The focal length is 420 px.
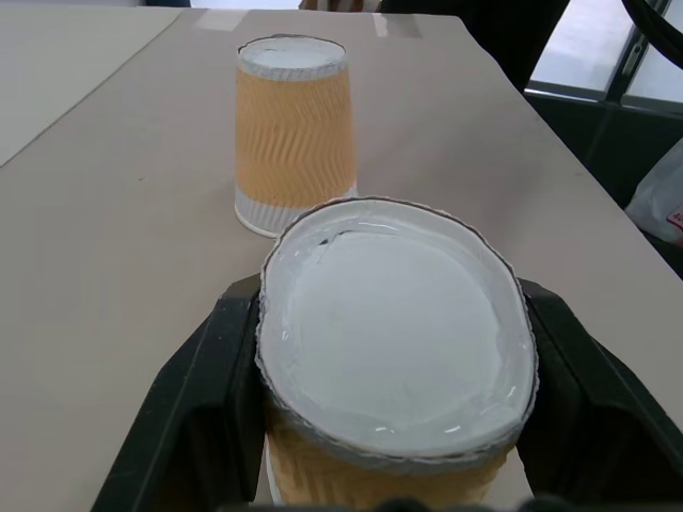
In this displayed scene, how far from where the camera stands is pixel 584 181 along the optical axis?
0.908 ft

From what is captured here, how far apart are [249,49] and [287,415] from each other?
17.7 cm

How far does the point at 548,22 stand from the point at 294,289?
100.0 centimetres

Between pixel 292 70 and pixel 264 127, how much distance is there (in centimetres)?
2.8

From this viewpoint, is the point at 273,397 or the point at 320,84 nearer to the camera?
the point at 273,397

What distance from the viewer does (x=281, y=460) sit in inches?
2.84

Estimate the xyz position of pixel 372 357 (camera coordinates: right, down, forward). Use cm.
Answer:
(0.5, 1.6, 6.7)

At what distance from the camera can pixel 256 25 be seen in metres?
0.556

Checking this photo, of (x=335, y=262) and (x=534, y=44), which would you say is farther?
(x=534, y=44)

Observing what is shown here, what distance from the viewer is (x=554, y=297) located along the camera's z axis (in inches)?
3.04

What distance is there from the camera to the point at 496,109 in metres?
0.364

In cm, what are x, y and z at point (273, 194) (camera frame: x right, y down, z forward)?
(-3.4, -3.1, 20.7)

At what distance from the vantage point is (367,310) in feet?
0.238

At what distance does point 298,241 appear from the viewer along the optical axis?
0.269ft

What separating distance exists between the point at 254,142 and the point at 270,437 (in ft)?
0.500

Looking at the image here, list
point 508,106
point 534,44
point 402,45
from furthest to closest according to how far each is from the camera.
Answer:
point 534,44, point 402,45, point 508,106

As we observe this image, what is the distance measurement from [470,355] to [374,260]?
0.025m

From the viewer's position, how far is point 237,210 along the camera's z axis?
0.748ft

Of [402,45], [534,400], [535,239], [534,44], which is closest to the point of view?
[534,400]

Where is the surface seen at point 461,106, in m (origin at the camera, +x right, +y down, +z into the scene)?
(0.104, -0.133, 0.366)

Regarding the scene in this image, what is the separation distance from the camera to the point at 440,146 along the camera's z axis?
0.991 ft

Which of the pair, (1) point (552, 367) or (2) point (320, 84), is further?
(2) point (320, 84)

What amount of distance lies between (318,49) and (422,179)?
106 millimetres
